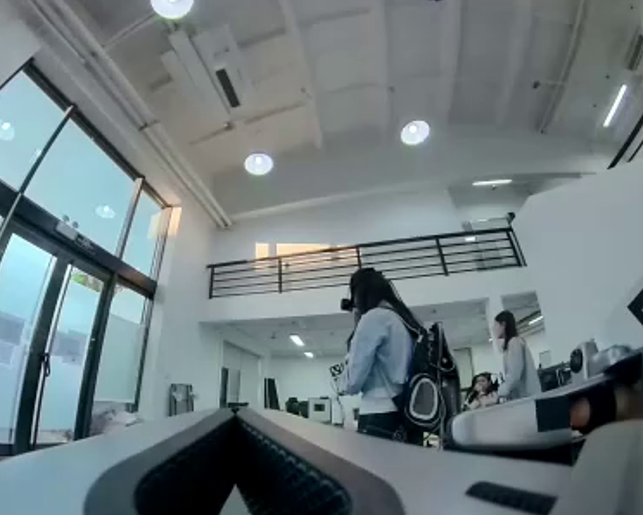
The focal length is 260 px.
What's the length of the vector from the surface at <63, 260> to the surface at <434, 303>? Round it.
Answer:
Roughly 5.6 metres.
does the surface at <75, 334> sit closer to the lens than the surface at <127, 267> does
Answer:
Yes.
How far away does the surface at <97, 363> sit from the point where this was shot? Round it.
Answer:
Roughly 2.4 metres.
Depth to the surface at <63, 260>, please. Round it.
Answer:
Roughly 2.1 metres.
What's the range from the camera to the surface at <434, 303>? Round it.
Answer:
Roughly 4.6 metres.
